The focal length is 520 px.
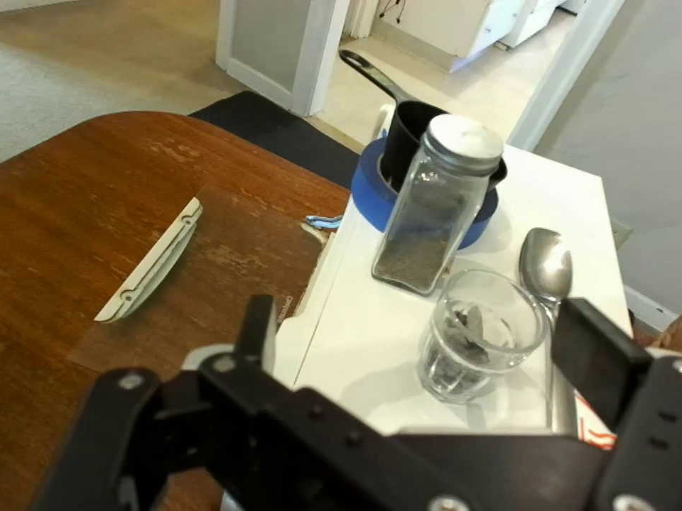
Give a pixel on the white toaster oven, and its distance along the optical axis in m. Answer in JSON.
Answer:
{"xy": [347, 370], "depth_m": 0.283}

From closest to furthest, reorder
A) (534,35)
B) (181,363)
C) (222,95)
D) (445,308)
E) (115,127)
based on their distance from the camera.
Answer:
(445,308) < (181,363) < (115,127) < (222,95) < (534,35)

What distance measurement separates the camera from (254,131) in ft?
7.219

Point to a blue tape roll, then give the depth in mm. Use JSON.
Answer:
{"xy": [371, 185], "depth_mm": 371}

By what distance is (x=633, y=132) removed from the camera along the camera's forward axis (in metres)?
1.771

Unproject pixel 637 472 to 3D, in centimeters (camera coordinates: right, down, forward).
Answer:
(4.3, 3.2, 7.8)

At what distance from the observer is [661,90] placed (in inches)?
65.40

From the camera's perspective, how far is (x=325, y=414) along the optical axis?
9.1cm

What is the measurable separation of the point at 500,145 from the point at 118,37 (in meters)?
2.597

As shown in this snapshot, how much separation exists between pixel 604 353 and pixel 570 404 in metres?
0.182

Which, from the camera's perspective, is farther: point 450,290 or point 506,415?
point 506,415

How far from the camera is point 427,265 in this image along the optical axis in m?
0.322

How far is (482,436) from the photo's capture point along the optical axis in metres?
0.097

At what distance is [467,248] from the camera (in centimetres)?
38.8

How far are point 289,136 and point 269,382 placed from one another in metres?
2.220

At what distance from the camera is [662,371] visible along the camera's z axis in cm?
11.7

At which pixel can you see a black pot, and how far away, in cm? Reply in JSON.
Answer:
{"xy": [414, 123], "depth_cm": 38.1}

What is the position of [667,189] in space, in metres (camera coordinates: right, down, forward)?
(1.094, -0.221, 1.813)

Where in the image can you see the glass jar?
(435, 213)

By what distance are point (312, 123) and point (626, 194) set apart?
4.287ft

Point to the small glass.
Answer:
[482,336]

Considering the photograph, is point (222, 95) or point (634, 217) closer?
point (634, 217)

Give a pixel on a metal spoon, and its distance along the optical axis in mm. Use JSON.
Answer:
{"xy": [545, 263], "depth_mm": 365}
